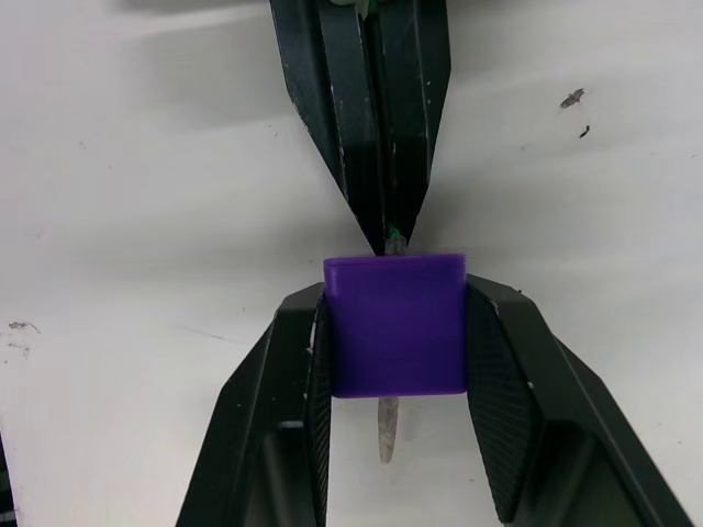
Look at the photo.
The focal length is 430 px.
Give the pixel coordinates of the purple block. (395, 326)
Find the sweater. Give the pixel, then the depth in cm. Not in view
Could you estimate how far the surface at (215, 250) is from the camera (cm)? 11.2
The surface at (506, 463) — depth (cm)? 6.7
